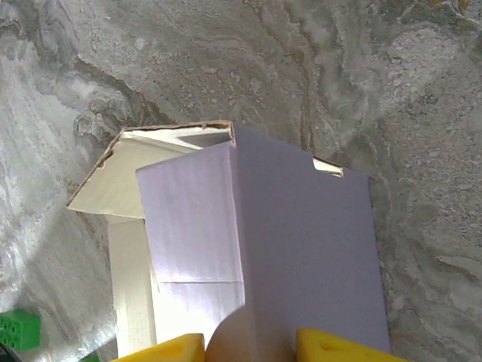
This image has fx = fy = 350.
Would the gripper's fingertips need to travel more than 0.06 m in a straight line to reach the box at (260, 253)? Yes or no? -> No
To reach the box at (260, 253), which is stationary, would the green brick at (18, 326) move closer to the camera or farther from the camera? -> Closer
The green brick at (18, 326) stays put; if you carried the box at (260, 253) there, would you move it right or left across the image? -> Left
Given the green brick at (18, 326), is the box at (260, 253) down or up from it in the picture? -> Up
